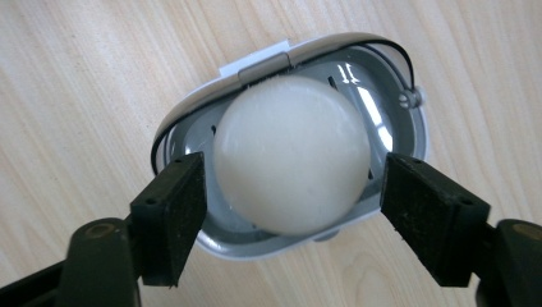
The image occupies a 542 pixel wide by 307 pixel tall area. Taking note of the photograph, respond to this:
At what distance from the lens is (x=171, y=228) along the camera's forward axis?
2.72 inches

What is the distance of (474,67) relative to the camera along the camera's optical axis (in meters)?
0.17

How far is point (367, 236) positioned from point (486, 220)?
132 millimetres

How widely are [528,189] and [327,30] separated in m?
0.18

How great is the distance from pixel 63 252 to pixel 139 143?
0.09 m

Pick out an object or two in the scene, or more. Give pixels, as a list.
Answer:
- open oval case [410, 128]

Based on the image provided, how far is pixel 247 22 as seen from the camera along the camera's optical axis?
164mm

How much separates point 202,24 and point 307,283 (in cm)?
18.2

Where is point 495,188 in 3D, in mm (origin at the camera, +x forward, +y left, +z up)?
(189, -154, -24)

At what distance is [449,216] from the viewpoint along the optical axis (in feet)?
0.22

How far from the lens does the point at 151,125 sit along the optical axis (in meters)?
0.17

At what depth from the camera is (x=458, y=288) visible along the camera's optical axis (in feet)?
0.66

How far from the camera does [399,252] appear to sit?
0.19 meters

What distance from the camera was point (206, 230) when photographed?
0.449ft

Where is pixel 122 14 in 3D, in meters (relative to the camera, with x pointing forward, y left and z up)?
(0.160, 0.086, 0.081)

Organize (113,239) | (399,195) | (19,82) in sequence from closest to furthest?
1. (113,239)
2. (399,195)
3. (19,82)

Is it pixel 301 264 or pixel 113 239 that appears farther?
pixel 301 264

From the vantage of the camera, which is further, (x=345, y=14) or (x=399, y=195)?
(x=345, y=14)
